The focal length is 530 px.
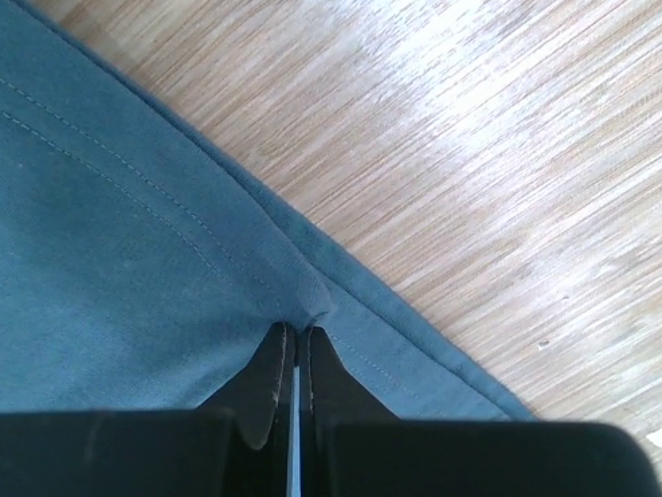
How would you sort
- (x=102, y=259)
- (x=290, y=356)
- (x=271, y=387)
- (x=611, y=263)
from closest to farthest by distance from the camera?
(x=271, y=387) → (x=290, y=356) → (x=102, y=259) → (x=611, y=263)

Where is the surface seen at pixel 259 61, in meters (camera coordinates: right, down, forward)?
(-0.018, -0.046, 0.131)

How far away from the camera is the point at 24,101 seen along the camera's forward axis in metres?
0.126

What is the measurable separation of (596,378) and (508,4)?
0.144m

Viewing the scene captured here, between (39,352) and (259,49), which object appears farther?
(39,352)

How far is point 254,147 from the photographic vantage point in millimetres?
141

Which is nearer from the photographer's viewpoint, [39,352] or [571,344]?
[39,352]

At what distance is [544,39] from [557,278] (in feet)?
0.254

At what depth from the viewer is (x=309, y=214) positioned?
0.501 feet

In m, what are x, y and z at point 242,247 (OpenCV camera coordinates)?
(-0.026, 0.000, 0.151)

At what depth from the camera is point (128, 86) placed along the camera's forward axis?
5.03 inches

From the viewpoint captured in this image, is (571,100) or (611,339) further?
(611,339)

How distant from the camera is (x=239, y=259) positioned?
0.152 meters

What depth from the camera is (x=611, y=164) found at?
161mm

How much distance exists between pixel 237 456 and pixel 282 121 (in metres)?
0.109

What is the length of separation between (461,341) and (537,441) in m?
0.157

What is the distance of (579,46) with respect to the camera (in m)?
0.142

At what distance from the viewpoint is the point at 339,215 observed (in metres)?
0.154

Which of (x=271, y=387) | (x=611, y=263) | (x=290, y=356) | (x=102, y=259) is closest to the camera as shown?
(x=271, y=387)

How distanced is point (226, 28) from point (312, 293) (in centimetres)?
7.7

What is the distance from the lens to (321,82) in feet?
0.445

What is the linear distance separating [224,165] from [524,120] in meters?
0.083

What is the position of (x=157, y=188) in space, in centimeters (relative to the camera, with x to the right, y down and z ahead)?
(-4.7, -1.6, 14.0)
